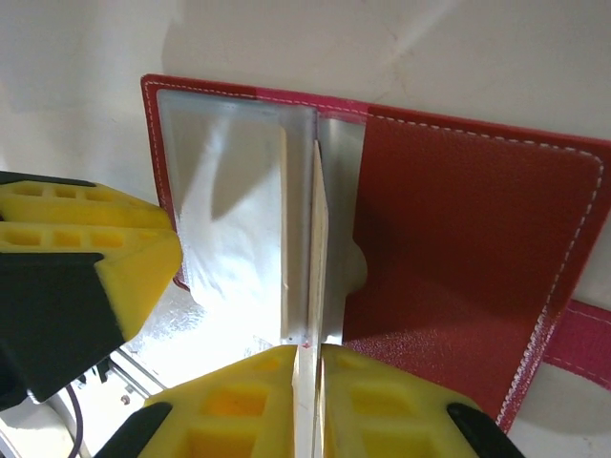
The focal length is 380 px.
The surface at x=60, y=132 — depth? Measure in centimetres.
22.2 centimetres
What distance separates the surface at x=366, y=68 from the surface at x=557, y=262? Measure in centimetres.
6.8 centimetres
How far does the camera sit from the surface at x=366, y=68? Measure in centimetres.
10.2 centimetres
